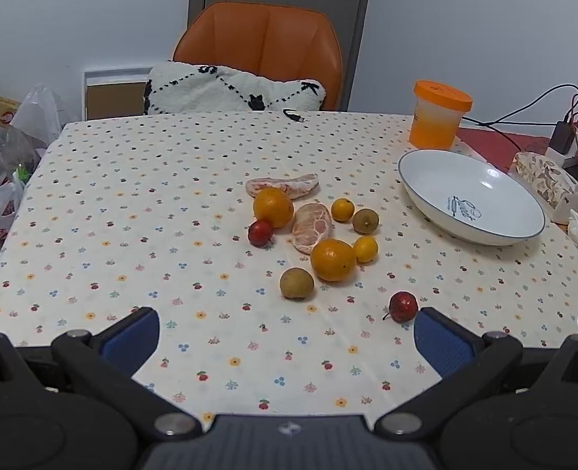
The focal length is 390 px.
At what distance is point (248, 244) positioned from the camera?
36.5cm

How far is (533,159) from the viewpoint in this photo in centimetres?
52.9

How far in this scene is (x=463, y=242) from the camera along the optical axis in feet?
1.362

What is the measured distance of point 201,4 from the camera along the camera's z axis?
148.0 centimetres

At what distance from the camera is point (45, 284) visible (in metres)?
0.283

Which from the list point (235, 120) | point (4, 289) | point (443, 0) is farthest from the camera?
point (443, 0)

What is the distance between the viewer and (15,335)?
237 millimetres

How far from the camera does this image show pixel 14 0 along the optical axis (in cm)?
114.0

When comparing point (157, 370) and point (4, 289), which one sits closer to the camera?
point (157, 370)

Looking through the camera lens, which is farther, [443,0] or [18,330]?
[443,0]

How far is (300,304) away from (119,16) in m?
1.666

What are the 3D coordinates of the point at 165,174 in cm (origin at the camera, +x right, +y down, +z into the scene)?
(-15.0, -7.2, 44.7)

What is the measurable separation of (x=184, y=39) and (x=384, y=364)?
3.250 ft

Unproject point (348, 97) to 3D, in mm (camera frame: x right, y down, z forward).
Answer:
(325, -747, 2003)

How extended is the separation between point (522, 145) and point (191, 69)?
83.6 cm

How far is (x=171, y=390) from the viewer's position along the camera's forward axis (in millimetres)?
234

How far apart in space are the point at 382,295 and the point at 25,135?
5.358ft

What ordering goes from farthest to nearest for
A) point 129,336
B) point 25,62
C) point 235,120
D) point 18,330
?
point 25,62, point 235,120, point 18,330, point 129,336

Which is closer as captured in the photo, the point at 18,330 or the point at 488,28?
the point at 18,330

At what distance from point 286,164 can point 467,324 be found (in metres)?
0.304

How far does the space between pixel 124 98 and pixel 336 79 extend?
1036 millimetres

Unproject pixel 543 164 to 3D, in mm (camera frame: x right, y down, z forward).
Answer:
(402, -107, 507)

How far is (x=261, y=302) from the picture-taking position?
30.9 cm
